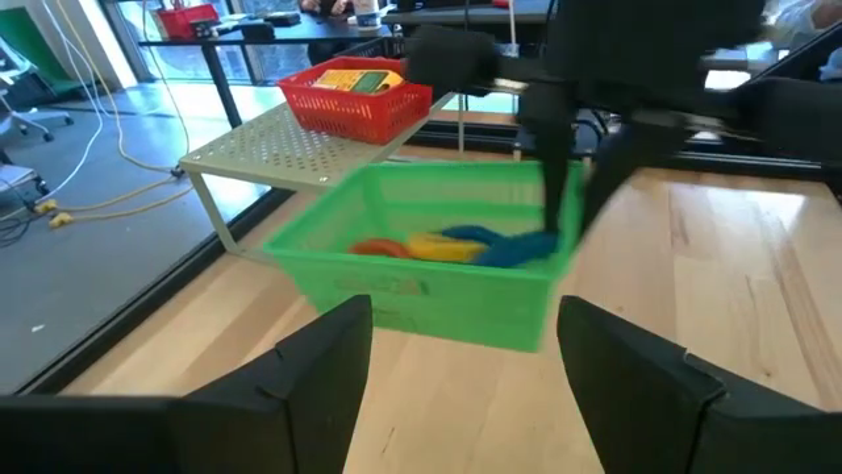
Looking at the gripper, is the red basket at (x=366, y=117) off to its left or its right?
Left
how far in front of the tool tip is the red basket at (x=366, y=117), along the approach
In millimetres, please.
354 millimetres
